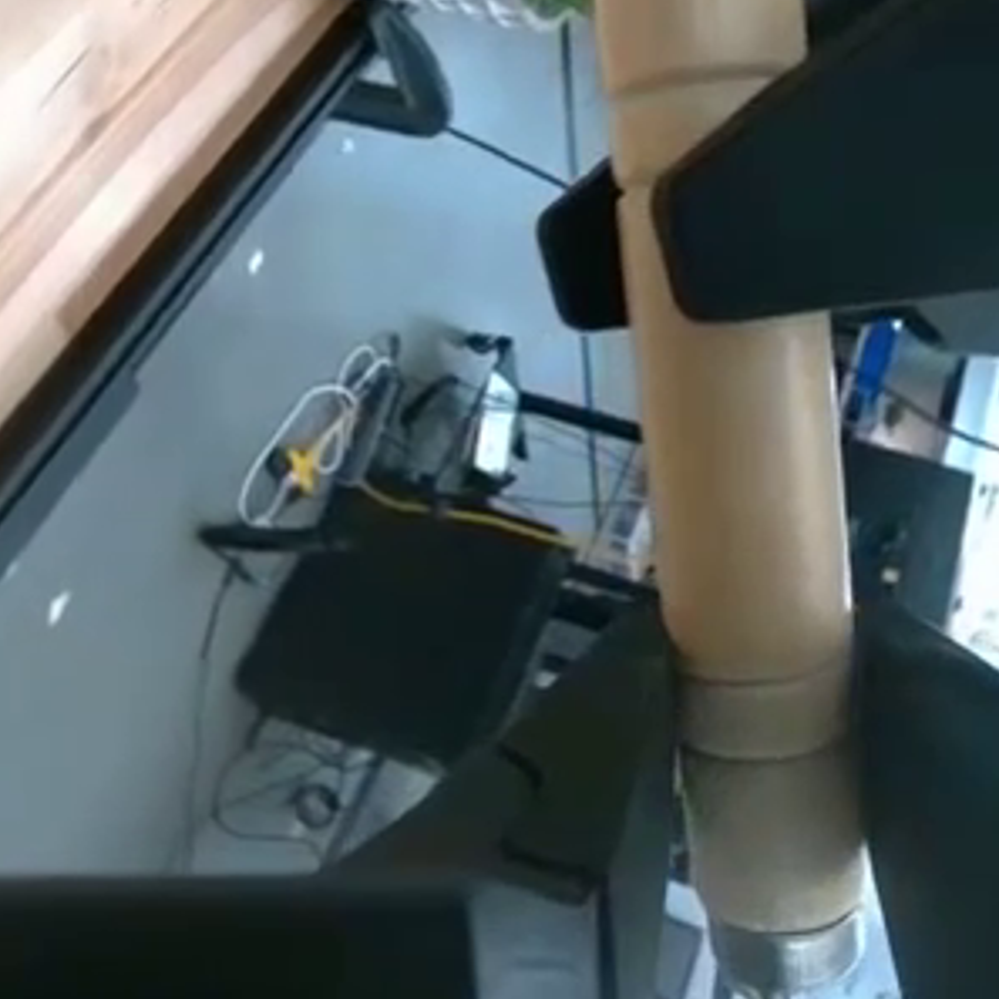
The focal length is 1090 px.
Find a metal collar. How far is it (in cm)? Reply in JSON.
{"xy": [788, 953], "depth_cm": 9.9}
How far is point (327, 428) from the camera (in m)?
2.530
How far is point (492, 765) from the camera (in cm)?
7.0
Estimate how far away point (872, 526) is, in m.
2.884
